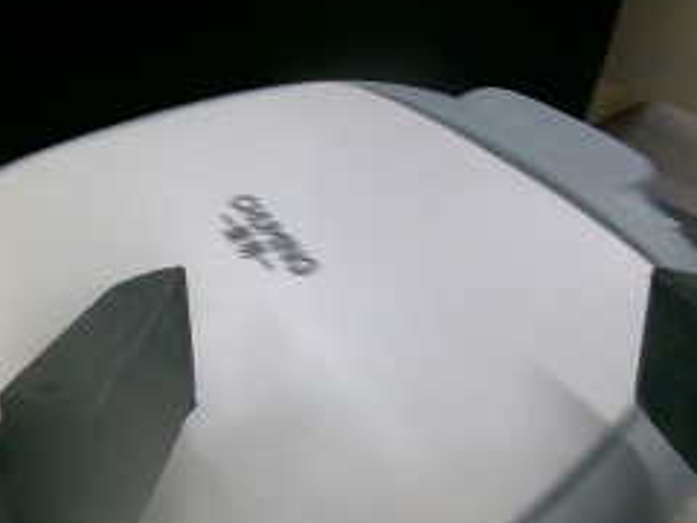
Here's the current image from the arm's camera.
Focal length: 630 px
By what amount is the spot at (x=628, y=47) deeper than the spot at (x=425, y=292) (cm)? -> about 154.1 cm
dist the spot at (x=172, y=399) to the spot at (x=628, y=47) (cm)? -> about 187.5 cm
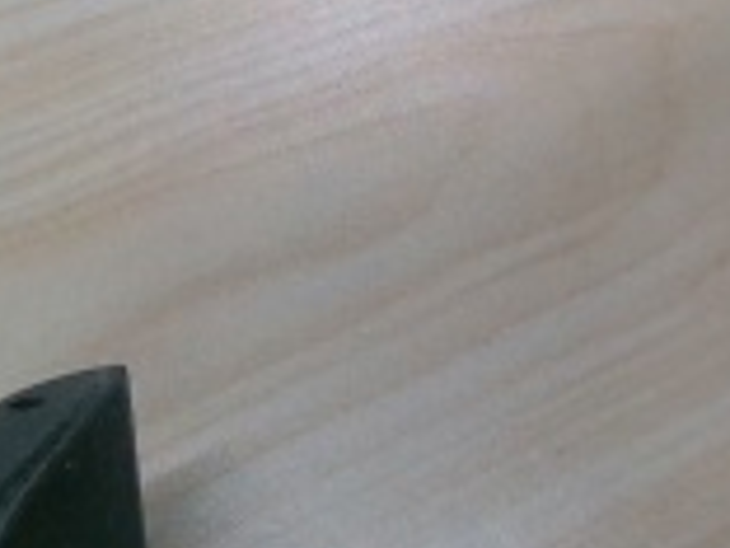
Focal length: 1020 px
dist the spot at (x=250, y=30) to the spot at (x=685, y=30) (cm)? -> about 6.4 cm
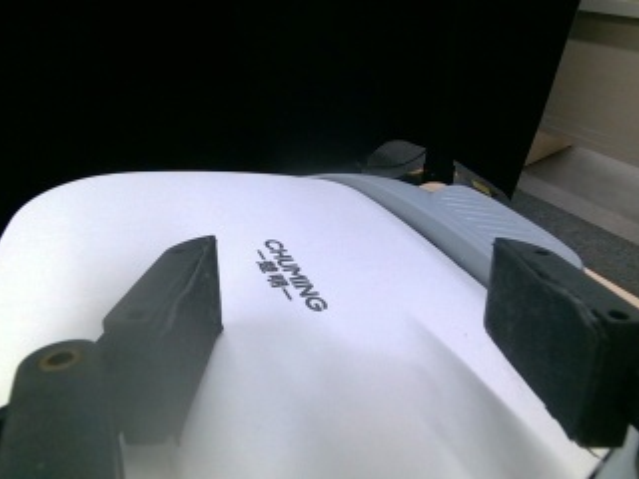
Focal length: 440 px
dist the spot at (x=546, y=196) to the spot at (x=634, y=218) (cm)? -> about 31.7 cm
